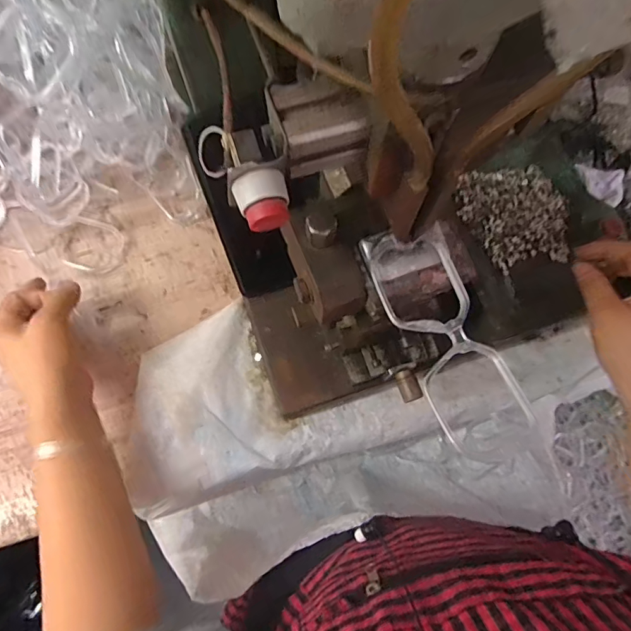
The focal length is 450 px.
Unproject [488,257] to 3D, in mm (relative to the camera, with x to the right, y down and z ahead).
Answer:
(179, -59, 458)

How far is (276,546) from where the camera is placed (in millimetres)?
501

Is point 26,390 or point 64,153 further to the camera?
point 64,153

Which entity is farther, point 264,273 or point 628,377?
point 264,273

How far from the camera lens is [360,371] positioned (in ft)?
1.349

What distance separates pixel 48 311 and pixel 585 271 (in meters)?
0.470

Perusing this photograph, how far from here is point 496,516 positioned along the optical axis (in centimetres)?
51.0

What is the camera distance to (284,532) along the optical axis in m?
0.516

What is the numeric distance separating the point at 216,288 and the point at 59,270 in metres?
0.182

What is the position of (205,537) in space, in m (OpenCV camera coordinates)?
(-0.127, 0.259, 0.508)

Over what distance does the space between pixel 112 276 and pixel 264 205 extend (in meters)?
0.392

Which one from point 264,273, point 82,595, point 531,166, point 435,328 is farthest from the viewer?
point 531,166

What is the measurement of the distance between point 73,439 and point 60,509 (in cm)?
5.6

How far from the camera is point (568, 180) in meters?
0.510

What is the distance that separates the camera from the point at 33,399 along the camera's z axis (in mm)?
372

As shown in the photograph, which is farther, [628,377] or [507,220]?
[507,220]

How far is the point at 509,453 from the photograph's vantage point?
0.571m

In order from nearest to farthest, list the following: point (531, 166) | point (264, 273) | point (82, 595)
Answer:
point (82, 595) < point (264, 273) < point (531, 166)

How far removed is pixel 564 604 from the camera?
10.22 inches

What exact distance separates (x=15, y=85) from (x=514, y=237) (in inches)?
19.02

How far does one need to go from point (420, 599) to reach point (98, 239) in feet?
1.659

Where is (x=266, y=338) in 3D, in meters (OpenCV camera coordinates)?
(-0.048, 0.024, 0.441)

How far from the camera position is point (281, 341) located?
1.425ft
